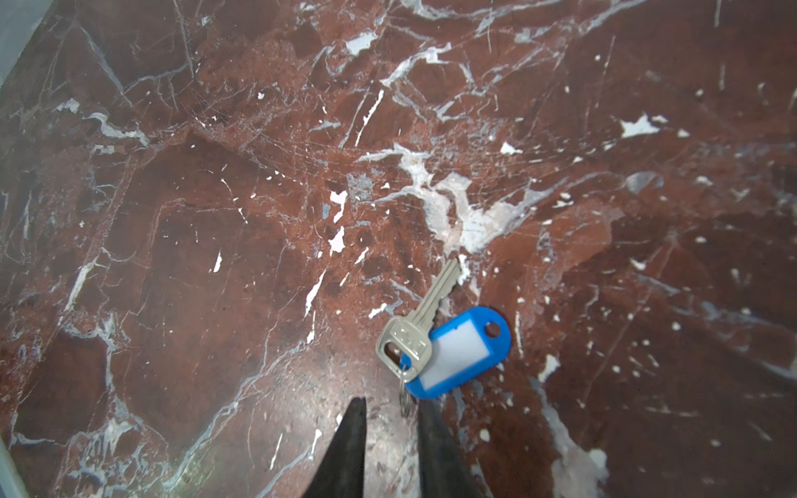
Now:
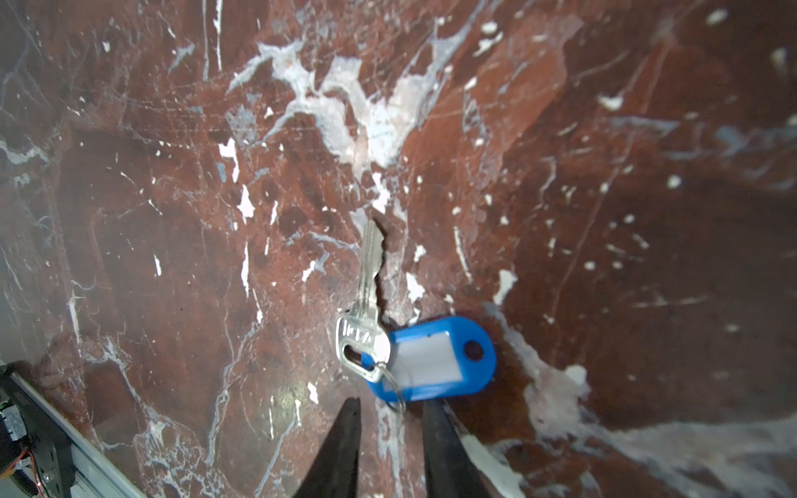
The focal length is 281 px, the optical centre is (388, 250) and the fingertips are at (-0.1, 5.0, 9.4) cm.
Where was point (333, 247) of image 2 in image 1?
[407, 297]
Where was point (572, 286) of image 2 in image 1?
[602, 381]
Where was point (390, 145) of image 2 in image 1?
[479, 240]
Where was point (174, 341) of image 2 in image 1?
[197, 337]
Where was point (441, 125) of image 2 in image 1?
[521, 240]
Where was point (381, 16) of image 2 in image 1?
[493, 162]
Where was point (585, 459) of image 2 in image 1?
out of view
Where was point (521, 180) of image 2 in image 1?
[573, 294]
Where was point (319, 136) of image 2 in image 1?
[423, 215]
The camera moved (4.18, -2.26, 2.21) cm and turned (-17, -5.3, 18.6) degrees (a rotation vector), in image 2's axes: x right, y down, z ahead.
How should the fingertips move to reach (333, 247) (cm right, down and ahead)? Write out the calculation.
Same point in image 1: (407, 297)
Lens distortion: small
Without the rotation = (407, 297) rotated by (17, 5.3, -18.6) degrees = (434, 202)
Shift in x = 434 - 333 = 101 px
Pixels from centre = 434 - 388 = 46 px
Depth = (focal length · move right - pixels from centre · move ahead) / shift = (281 · 4.18 - 46 · 2.21) / 101 = (1174.58 - 101.66) / 101 = 1072.92 / 101 = 10.6 cm
Right of the camera = (x - centre x) · depth / focal length = (333 - 388) · 10.6 / 281 = -2.1 cm
Down from the camera = (y - centre y) · depth / focal length = (247 - 250) · 10.6 / 281 = -0.1 cm
From the fingertips = (right, down, depth) - fingertips = (-2.1, -0.1, 10.6) - (-0.1, 5.0, 9.4) = (-2.0, -5.1, 1.2) cm
If I closed now, would that point be between the fingertips? no
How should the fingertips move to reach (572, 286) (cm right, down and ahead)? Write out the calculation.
Same point in image 1: (602, 381)
Lens distortion: small
Without the rotation = (602, 381) rotated by (17, 5.3, -18.6) degrees = (651, 219)
Shift in x = 651 - 572 = 79 px
Pixels from centre = 651 - 388 = 263 px
Depth = (focal length · move right - pixels from centre · move ahead) / shift = (281 · 4.18 - 263 · 2.21) / 79 = (1174.58 - 581.23) / 79 = 593.35 / 79 = 7.5 cm
Right of the camera = (x - centre x) · depth / focal length = (572 - 388) · 7.5 / 281 = 4.9 cm
Down from the camera = (y - centre y) · depth / focal length = (286 - 250) · 7.5 / 281 = 1.0 cm
From the fingertips = (right, down, depth) - fingertips = (4.9, 1.0, 7.5) - (-0.1, 5.0, 9.4) = (5.0, -4.0, -1.9) cm
If I closed now, would that point be between the fingertips? no
